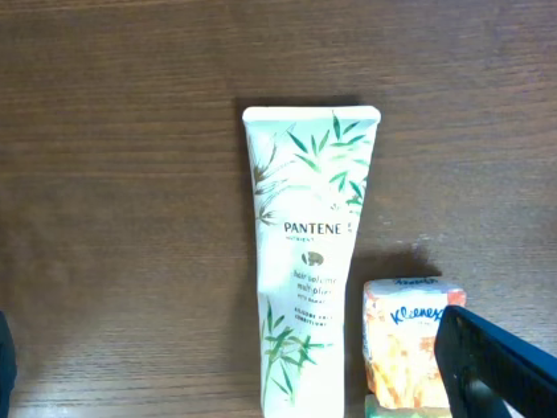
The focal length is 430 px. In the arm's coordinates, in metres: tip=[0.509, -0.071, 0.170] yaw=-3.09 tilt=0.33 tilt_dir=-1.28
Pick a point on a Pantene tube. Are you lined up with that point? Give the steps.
Pantene tube: pixel (310, 142)
Spot straight below the gripper: (248, 196)
Error right in the image ≈ 0.034 m
Error up in the image ≈ 0.035 m
Image right, in the arm's axes = (cos(yaw), sin(yaw)) = (cos(-3.09), sin(-3.09)) = (-0.999, -0.052)
Image up, in the arm's axes = (-sin(yaw), cos(yaw)) = (0.052, -0.999)
Move = error right × image right + error up × image up = 0.034 × (-0.999, -0.052) + 0.035 × (0.052, -0.999) = (-0.032, -0.037) m
Goal = tip + move = (0.509, -0.071) + (-0.032, -0.037) = (0.477, -0.108) m
Distance to move = √((-0.032)² + (-0.037)²) = 0.049 m
Lined up (within 0.02 m)? 0.049 ≥ 0.02, so no
